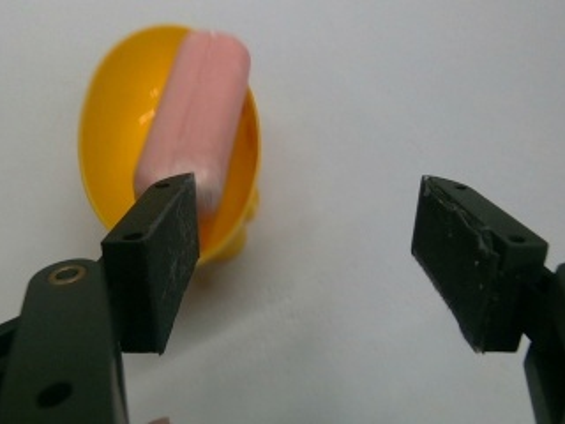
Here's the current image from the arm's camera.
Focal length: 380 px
1. The pink block is how far from the camera (cm)?
Roughly 14.4cm
2. What's the camera's distance to point <331, 347> (cm)?
Roughly 17.1cm
3. Can the camera see the bowl right now? (Y/N)
Y
